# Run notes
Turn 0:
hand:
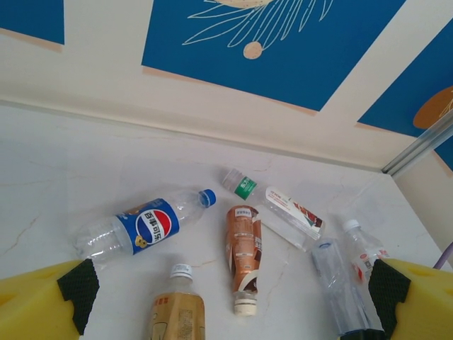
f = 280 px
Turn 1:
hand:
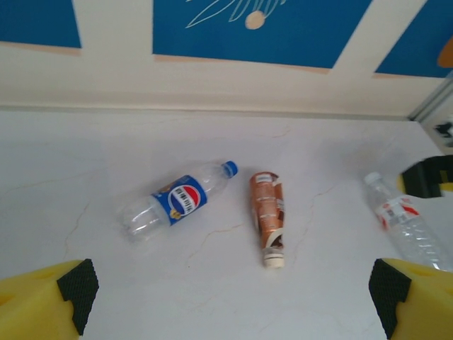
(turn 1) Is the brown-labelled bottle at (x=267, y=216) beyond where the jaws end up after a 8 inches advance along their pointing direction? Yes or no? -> Yes.
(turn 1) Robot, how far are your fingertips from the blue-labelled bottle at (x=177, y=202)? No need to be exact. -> 14 inches.
